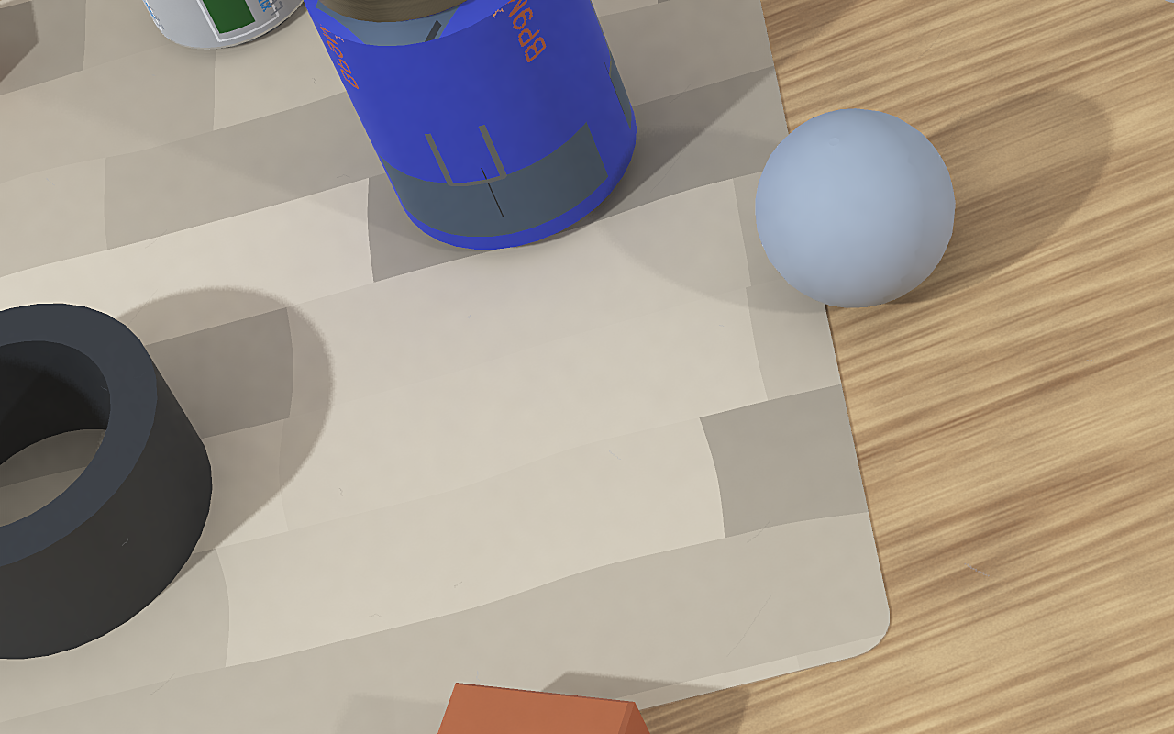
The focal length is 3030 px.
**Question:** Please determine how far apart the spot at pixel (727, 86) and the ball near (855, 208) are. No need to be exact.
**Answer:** 137mm

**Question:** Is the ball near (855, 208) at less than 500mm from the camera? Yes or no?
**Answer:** no

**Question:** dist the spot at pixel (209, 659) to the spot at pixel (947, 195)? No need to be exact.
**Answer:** 270mm

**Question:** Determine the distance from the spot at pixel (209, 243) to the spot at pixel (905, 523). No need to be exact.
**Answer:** 290mm

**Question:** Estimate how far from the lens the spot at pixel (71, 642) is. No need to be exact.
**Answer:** 961mm

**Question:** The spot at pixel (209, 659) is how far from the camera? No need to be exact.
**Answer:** 946mm

